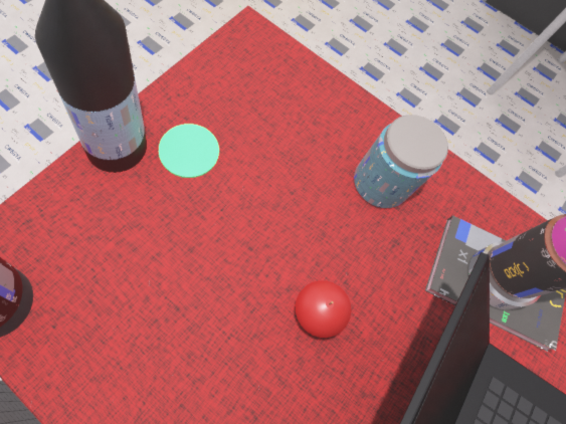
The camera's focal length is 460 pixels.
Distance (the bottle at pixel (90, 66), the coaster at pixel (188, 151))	9.7 in
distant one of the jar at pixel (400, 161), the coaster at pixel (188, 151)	The coaster
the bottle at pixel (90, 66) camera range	16.6 in
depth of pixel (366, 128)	28.8 in
